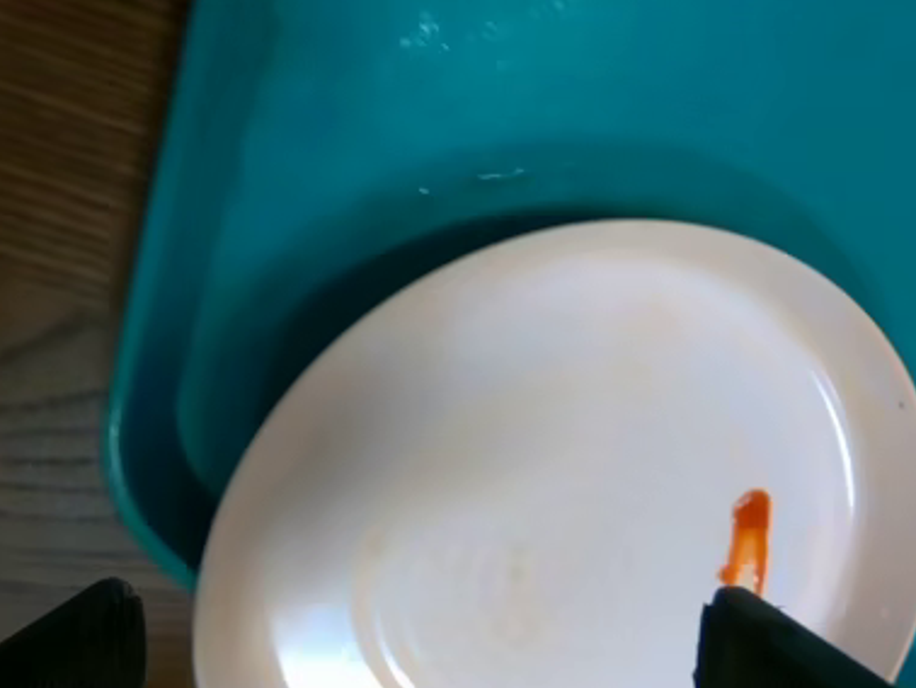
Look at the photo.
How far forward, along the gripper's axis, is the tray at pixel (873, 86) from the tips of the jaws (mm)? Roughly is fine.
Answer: 117 mm
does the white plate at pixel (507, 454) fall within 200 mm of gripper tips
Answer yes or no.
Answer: yes
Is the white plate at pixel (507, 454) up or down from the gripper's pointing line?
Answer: down
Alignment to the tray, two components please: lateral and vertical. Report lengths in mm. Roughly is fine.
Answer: right: 104 mm, up: 47 mm
